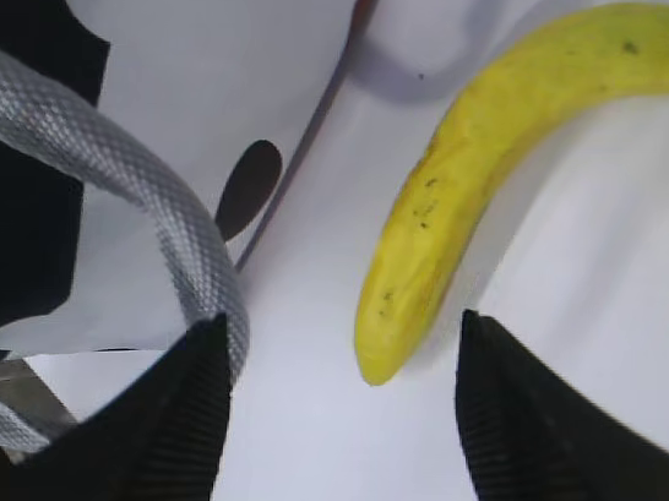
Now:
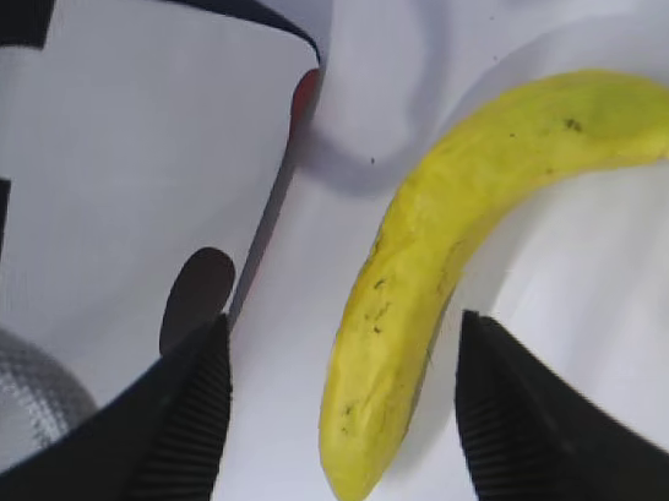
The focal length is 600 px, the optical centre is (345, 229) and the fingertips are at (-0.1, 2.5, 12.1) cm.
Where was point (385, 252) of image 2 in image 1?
[439, 154]
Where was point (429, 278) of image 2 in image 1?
[478, 181]
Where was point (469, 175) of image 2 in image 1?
[528, 88]
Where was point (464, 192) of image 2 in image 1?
[521, 104]
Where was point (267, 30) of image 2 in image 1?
out of view
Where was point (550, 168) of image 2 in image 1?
[604, 86]
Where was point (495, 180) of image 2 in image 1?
[552, 94]
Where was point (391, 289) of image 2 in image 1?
[442, 188]
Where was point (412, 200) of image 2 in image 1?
[470, 107]
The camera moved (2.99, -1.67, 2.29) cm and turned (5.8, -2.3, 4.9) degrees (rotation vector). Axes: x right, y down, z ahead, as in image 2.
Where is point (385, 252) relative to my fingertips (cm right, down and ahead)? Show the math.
Match in image 1: (439, 154)
Lens distortion: small
Without the rotation = (439, 154) rotated by (-5.8, 2.3, -4.9) degrees = (459, 206)
Disparity in x = 459 − 385 = 74 px
Pixels from centre = 459 − 345 = 114 px
Depth = (focal length × move right − pixels from centre × move ahead) / disparity = (600 × 2.99 − 114 × 2.29) / 74 = (1794 − 261.06) / 74 = 1532.94 / 74 = 20.7 cm
Right of the camera = (x − centre x) × depth / focal length = (385 − 345) × 20.7 / 600 = 1.4 cm
Down from the camera = (y − centre y) × depth / focal length = (252 − 229) × 20.7 / 600 = 0.8 cm
Offset = (right, down, depth) − fingertips = (1.4, 0.8, 20.7) − (-0.1, 2.5, 12.1) = (1.5, -1.7, 8.6) cm
Between the fingers? no
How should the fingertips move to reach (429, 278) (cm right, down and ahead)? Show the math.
Match in image 1: (478, 181)
Lens distortion: small
Without the rotation = (478, 181) rotated by (-5.8, 2.3, -4.9) degrees = (501, 229)
Disparity in x = 501 − 429 = 72 px
Pixels from centre = 501 − 345 = 156 px
Depth = (focal length × move right − pixels from centre × move ahead) / disparity = (600 × 2.99 − 156 × 2.29) / 72 = (1794 − 357.24) / 72 = 1436.76 / 72 = 20.0 cm
Right of the camera = (x − centre x) × depth / focal length = (429 − 345) × 20.0 / 600 = 2.8 cm
Down from the camera = (y − centre y) × depth / focal length = (278 − 229) × 20.0 / 600 = 1.6 cm
Offset = (right, down, depth) − fingertips = (2.8, 1.6, 20.0) − (-0.1, 2.5, 12.1) = (2.9, -0.9, 7.9) cm
Between the fingers? no
